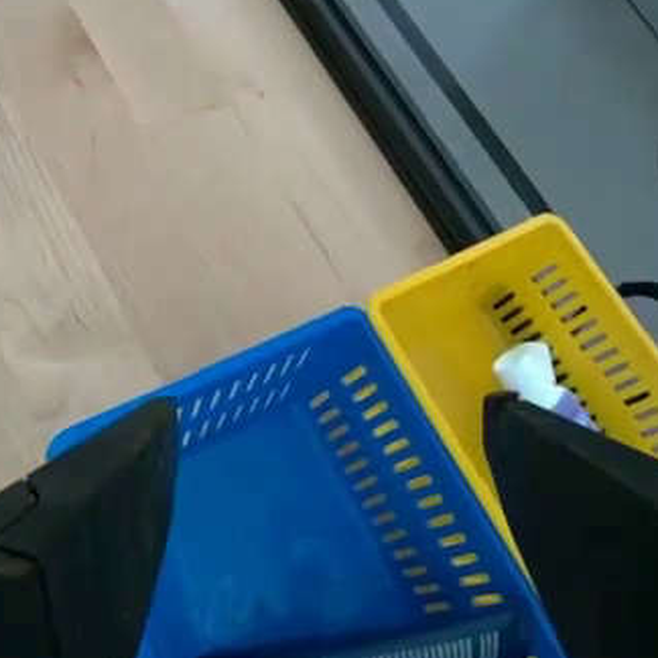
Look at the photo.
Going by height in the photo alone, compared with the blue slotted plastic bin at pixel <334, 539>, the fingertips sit higher.
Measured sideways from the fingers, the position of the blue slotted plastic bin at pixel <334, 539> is 1.3 centimeters right.
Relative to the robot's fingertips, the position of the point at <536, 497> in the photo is lower.
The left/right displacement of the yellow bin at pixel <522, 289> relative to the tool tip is 10.2 centimeters right.
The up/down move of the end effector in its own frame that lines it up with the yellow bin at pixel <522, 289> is 3.7 centimeters down.
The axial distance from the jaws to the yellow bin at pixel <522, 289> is 17.9 centimeters.
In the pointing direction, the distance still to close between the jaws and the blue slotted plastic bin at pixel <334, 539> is 9.9 centimeters.
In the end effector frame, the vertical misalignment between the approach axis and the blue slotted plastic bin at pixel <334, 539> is 10.7 centimeters down.
